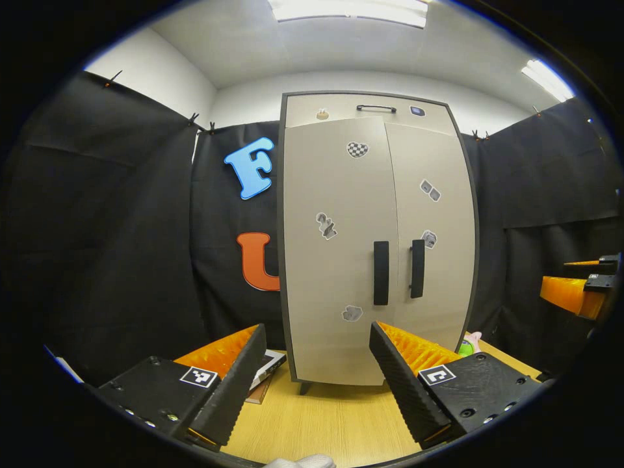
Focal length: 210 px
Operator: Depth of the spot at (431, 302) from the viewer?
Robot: About 428 mm.
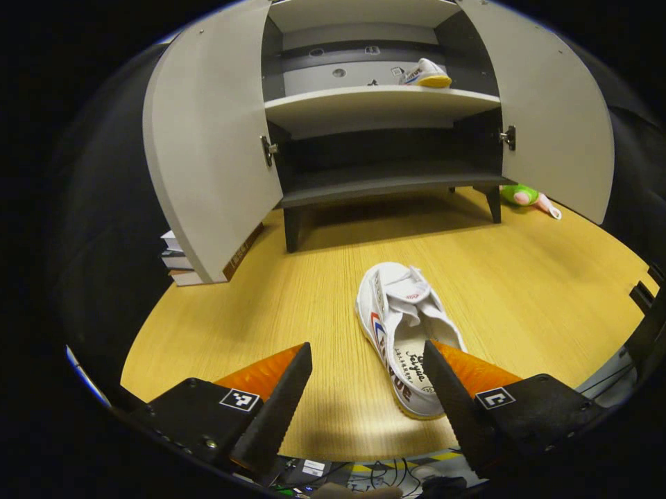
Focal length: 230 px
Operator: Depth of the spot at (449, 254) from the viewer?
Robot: About 341 mm.
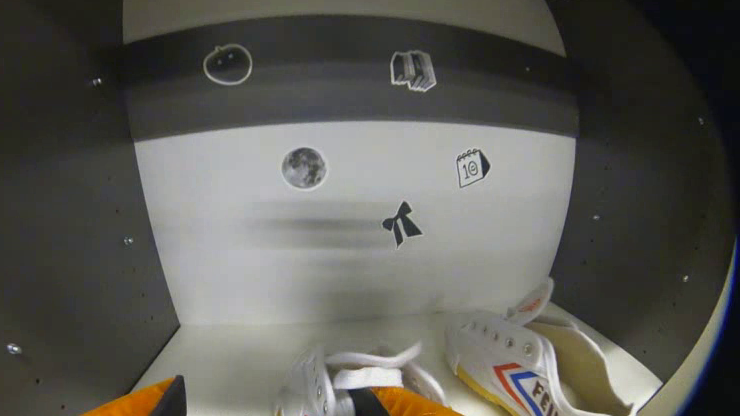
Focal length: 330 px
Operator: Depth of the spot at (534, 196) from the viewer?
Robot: About 367 mm.
